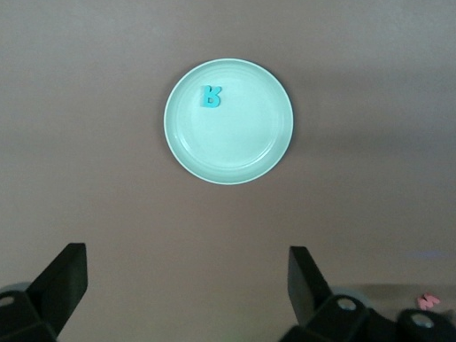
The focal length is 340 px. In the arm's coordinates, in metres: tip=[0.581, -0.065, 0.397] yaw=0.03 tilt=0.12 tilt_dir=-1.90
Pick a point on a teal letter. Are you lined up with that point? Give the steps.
Teal letter: at (212, 100)
Going straight down, the gripper lands at: (213, 121)
Offset right in the image ~ -0.003 m
Offset up in the image ~ 0.035 m
Image right, in the arm's axes = (cos(yaw), sin(yaw)) = (cos(0.03), sin(0.03)) = (1.000, 0.030)
Image up, in the arm's axes = (-sin(yaw), cos(yaw)) = (-0.030, 1.000)
Move = offset right * image right + offset up * image up = -0.003 * (1.000, 0.030) + 0.035 * (-0.030, 1.000) = (-0.004, 0.035) m
Target = tip + move = (0.581, -0.065) + (-0.004, 0.035) = (0.577, -0.030) m
Length of the move = sqrt((-0.004)**2 + 0.035**2) = 0.035 m
Lined up (within 0.02 m)? 0.035 >= 0.02, so no
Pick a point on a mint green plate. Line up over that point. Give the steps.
Mint green plate: at (228, 113)
Going straight down, the gripper lands at: (213, 121)
Offset right in the image ~ 0.022 m
Offset up in the image ~ 0.012 m
Image right, in the arm's axes = (cos(yaw), sin(yaw)) = (cos(0.03), sin(0.03)) = (1.000, 0.030)
Image up, in the arm's axes = (-sin(yaw), cos(yaw)) = (-0.030, 1.000)
Move = offset right * image right + offset up * image up = 0.022 * (1.000, 0.030) + 0.012 * (-0.030, 1.000) = (0.022, 0.013) m
Target = tip + move = (0.581, -0.065) + (0.022, 0.013) = (0.603, -0.052) m
Length of the move = sqrt(0.022**2 + 0.013**2) = 0.026 m
Lined up already (within 0.02 m)? 0.026 >= 0.02, so no
